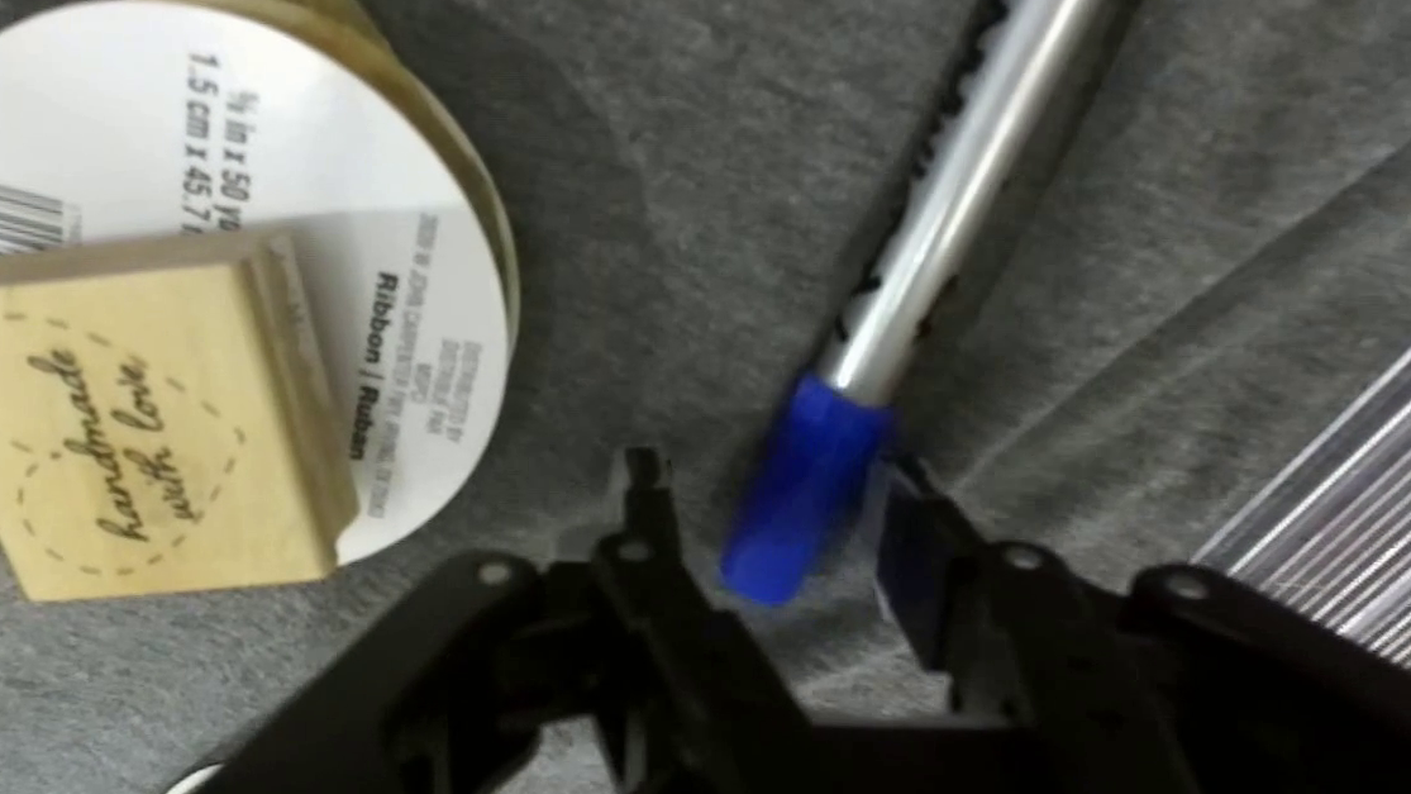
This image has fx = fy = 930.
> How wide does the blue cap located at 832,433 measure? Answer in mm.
20mm
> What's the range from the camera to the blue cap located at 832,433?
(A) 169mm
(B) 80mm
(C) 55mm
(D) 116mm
A
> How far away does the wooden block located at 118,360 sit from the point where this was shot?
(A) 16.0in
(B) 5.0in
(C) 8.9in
B
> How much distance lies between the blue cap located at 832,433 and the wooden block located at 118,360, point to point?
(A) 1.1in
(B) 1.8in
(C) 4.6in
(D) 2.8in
C
